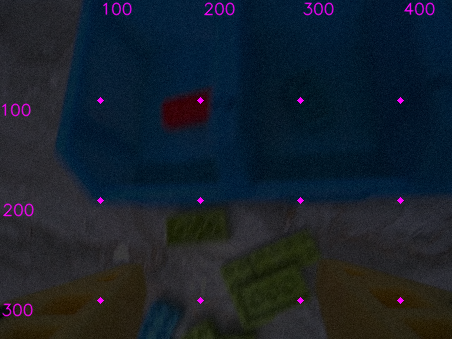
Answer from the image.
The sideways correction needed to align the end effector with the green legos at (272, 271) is 4 cm right.
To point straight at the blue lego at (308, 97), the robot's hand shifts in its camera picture up.
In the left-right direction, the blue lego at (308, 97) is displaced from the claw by 9 cm right.
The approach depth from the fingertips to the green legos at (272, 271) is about 13 cm.
